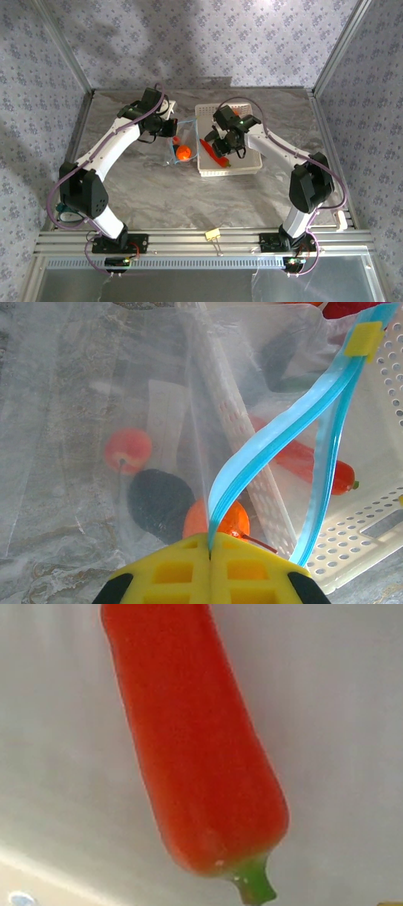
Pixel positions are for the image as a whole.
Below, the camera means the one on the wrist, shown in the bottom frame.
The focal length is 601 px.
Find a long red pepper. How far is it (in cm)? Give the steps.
Location: (175, 678)
Edges: (109, 642), (210, 610)
Size in the image = √((210 - 109)² + (642 - 610)²) = 106 px
Actual size ≈ 3.2 cm
Distance = focal length · actual size / size in the image = 601 · 3.2 / 106 = 18.1 cm
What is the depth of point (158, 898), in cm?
21.2
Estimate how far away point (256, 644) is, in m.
0.201
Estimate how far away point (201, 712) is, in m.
0.176
